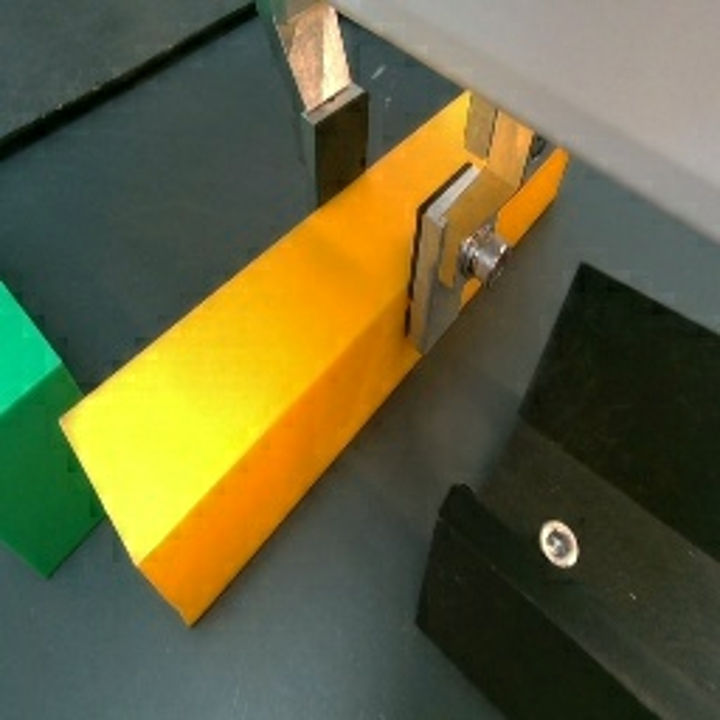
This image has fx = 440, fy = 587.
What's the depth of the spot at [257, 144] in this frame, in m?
About 0.237m
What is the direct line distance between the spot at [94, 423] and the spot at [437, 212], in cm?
About 8.7cm
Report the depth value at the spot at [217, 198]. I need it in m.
About 0.213m
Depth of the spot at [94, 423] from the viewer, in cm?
About 9.9cm
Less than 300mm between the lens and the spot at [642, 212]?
Yep
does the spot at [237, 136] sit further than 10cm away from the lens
Yep
